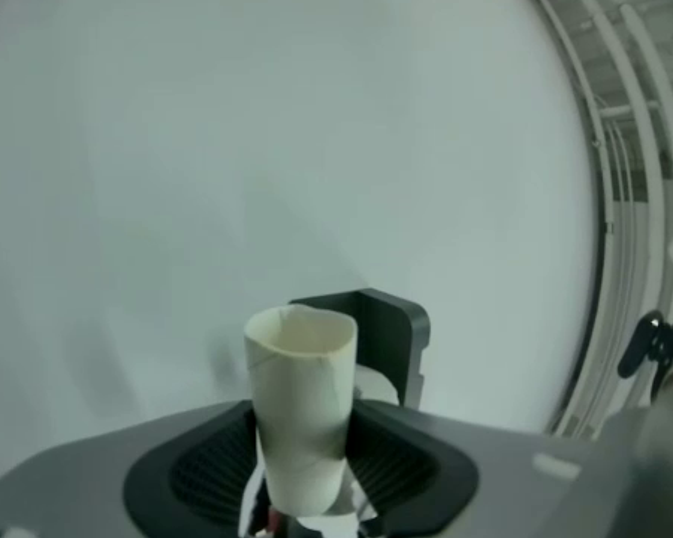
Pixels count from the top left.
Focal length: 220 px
Query: Who's farther from the camera here, the spot at pixel (281, 265) or the spot at pixel (438, 227)?
Result: spot at pixel (438, 227)
Query: what depth is the spot at pixel (382, 248) at
In m, please. Digits only.
Result: 0.263
Query: Find a tube. Give the pixel, then the depth in m.
Result: (302, 407), 0.078 meters
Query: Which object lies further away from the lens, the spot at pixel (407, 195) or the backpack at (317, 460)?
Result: backpack not found
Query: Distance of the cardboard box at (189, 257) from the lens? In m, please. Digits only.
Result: not visible
